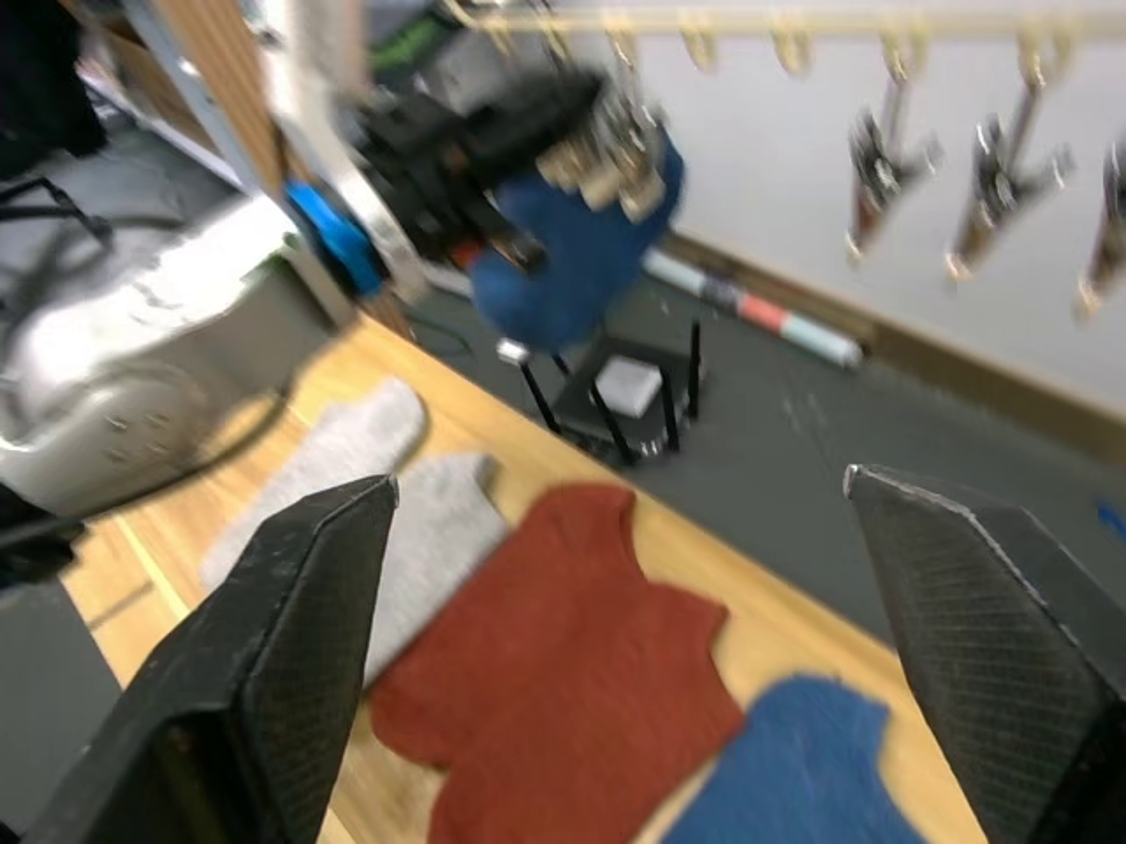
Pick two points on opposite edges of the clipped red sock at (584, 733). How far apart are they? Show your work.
Real size ≈ 7.8 cm
Opposite edges: (537, 686), (656, 806)
Apparent size = √((656 − 537)² + (806 − 686)²) = 169 px
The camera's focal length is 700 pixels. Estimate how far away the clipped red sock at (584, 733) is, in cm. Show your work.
Distance from the camera = focal length × real size / apparent size = 700 × 7.8 / 169 = 32.3 cm
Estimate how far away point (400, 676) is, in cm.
36.4
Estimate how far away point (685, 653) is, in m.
0.347
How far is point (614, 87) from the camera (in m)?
0.277
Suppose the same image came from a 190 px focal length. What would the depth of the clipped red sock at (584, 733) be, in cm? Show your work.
Distance from the camera = focal length × real size / apparent size = 190 × 7.8 / 169 = 8.8 cm
